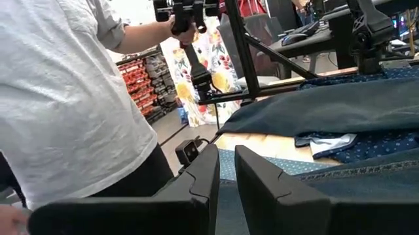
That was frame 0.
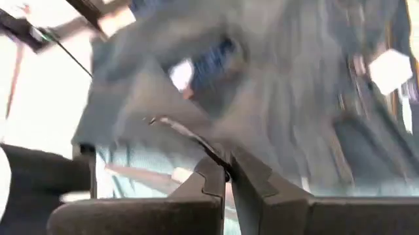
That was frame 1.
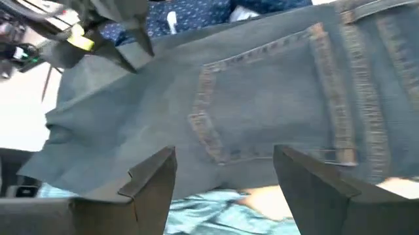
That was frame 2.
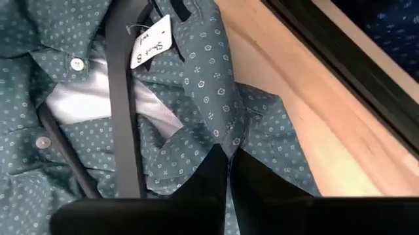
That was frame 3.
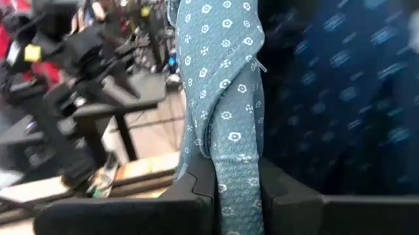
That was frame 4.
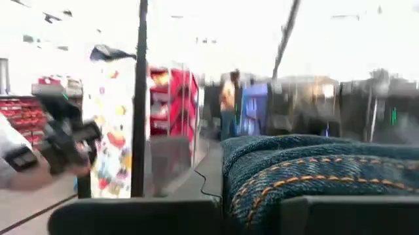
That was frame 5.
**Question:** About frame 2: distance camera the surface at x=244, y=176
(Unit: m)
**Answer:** 0.263 m

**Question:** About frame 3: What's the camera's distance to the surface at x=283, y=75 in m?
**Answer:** 0.187 m

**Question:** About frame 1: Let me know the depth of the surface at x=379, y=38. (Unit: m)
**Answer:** 0.359 m

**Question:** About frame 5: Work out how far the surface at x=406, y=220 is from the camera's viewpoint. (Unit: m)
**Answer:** 0.035 m

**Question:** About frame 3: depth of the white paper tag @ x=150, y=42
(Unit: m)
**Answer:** 0.182 m

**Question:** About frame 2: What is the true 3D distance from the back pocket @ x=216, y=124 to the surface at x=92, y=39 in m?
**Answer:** 0.187 m

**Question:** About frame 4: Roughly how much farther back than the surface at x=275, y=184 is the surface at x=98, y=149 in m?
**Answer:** 0.920 m

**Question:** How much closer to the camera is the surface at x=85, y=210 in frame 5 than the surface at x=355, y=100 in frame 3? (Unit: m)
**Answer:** 0.143 m

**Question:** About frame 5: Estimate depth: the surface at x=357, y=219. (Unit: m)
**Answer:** 0.035 m

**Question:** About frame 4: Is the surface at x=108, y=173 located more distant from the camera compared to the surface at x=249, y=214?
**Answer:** yes

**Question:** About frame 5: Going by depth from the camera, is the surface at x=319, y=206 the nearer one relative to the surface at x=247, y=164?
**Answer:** yes

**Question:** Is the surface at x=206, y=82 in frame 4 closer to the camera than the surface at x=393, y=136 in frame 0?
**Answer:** yes

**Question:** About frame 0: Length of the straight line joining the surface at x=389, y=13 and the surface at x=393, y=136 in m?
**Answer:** 0.770 m

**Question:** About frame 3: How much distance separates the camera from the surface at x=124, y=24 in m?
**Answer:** 0.192 m

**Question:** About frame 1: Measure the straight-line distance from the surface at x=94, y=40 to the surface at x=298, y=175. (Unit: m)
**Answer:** 0.682 m

